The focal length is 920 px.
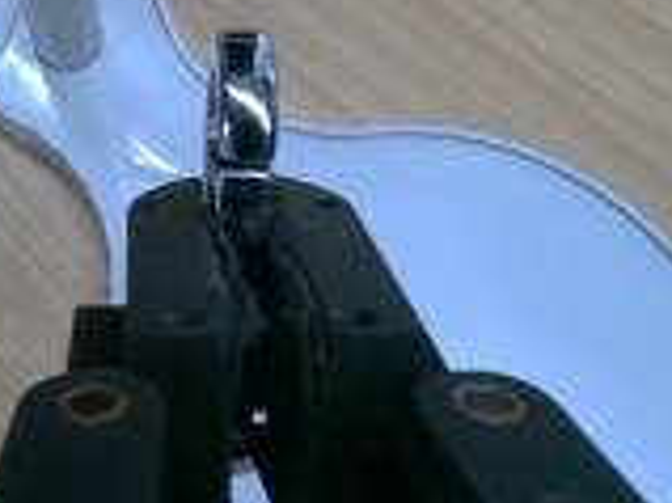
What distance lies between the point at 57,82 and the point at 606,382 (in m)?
0.162

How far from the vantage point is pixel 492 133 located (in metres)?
0.272

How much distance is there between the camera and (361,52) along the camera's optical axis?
0.891 ft

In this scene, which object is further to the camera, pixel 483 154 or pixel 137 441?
pixel 483 154

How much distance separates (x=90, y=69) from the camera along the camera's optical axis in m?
0.245

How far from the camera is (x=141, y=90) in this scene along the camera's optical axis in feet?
0.807

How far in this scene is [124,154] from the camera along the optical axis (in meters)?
0.241

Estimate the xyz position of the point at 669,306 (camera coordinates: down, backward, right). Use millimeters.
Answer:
(13, -254, 82)

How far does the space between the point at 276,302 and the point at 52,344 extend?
0.161 meters

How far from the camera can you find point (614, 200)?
25.6 cm

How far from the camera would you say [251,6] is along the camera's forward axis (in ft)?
0.885

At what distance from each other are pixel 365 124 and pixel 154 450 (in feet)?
0.680

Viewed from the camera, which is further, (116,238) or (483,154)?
(483,154)

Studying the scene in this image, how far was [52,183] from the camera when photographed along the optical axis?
248 millimetres

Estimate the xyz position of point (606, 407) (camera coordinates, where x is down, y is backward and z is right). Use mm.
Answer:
(38, -246, 65)

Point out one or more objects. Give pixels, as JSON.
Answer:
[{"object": "small shiny metal ring", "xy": [243, 99]}]

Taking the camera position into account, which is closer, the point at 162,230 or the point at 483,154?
the point at 162,230
